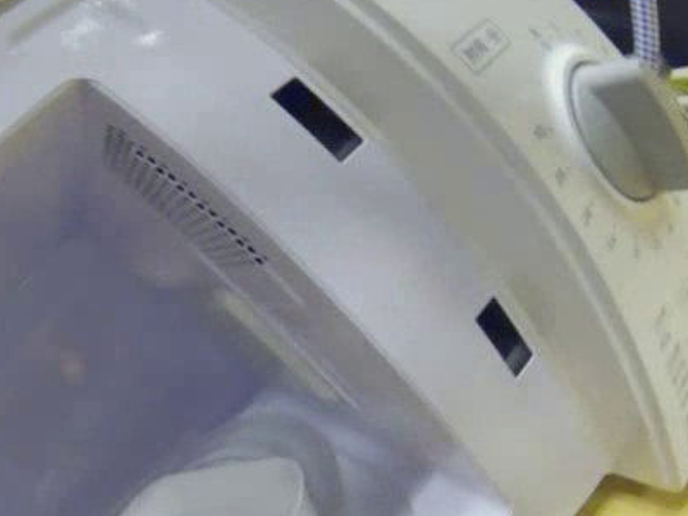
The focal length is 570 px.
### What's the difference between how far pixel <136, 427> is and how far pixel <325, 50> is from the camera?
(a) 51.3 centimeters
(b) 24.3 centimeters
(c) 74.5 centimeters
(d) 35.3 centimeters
b

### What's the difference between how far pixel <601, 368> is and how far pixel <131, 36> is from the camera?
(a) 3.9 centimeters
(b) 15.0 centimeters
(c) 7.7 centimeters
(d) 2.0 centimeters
a

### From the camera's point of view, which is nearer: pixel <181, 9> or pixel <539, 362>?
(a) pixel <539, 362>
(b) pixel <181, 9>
b

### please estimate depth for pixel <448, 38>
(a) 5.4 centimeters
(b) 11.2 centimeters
b

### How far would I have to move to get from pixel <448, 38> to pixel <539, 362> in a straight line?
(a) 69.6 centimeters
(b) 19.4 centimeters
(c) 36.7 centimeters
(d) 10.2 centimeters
d

